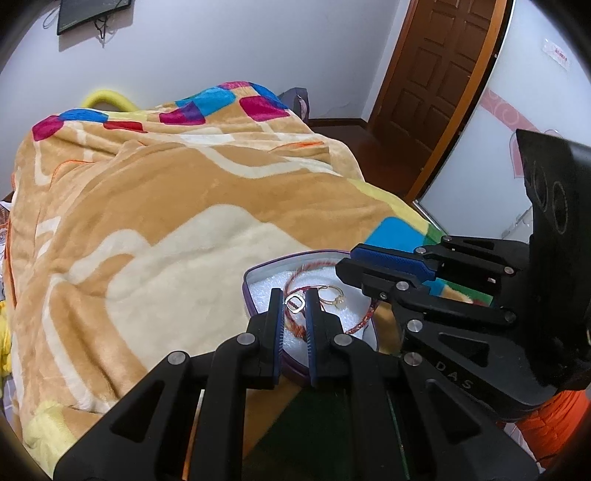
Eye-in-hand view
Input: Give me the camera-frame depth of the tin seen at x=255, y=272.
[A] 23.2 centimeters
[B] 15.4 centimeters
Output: B
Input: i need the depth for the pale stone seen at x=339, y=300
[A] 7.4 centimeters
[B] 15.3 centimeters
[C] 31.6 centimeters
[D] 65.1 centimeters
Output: B
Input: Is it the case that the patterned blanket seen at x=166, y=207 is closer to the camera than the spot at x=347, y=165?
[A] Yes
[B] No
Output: A
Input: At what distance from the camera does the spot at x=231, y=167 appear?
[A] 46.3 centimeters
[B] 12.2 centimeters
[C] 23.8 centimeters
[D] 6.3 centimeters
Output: C
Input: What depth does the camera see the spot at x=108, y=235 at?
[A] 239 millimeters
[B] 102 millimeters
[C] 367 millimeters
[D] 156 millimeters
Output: D
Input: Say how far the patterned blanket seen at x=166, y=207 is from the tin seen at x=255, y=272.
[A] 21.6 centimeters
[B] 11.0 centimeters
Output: B
